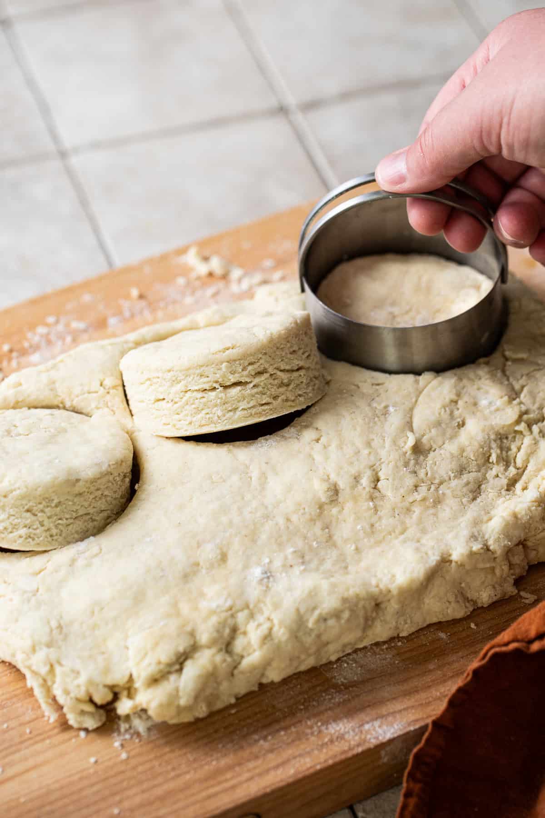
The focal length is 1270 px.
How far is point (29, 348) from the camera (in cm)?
49.3
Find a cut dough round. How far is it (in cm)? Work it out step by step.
Location: (224, 375)
Opposite edges: (127, 396), (319, 355)
Size in the image = √((319 - 127)² + (396 - 355)²) = 196 px
True size ≈ 6.4 cm
Distance from the camera = focal length · true size / size in the image = 1270 · 6.4 / 196 = 41.5 cm
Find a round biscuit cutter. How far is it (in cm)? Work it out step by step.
Location: (398, 236)
Opposite edges: (309, 214), (493, 348)
Size in the image = √((493 - 309)² + (348 - 214)²) = 228 px
True size ≈ 8.0 cm
Distance from the camera = focal length · true size / size in the image = 1270 · 8.0 / 228 = 44.6 cm
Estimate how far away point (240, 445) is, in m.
0.419
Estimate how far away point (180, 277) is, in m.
0.518
